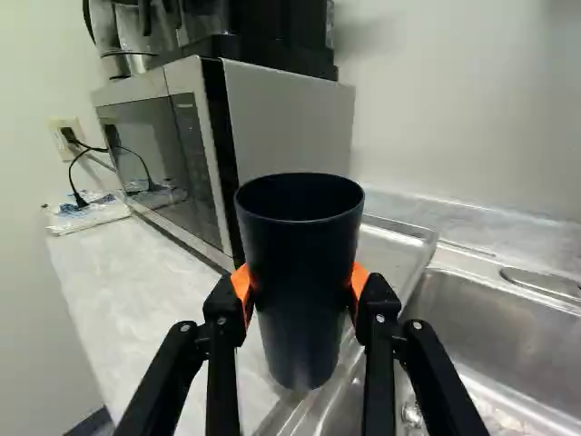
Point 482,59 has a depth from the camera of 381 millimetres.
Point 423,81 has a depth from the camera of 447 millimetres.
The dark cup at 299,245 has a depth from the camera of 103 millimetres.
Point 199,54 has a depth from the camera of 290 millimetres.
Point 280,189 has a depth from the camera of 171 millimetres.
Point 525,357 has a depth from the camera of 358 millimetres.
